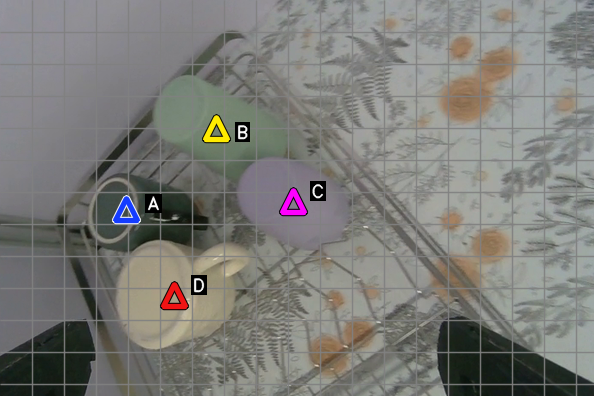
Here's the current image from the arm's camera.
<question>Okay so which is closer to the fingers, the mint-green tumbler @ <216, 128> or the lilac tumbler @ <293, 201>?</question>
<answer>lilac tumbler</answer>
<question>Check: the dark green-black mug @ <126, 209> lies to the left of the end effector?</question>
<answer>Yes</answer>
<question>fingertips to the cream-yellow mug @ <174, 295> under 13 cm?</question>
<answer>No</answer>
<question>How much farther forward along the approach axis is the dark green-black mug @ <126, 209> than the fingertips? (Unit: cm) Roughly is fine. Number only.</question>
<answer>27</answer>
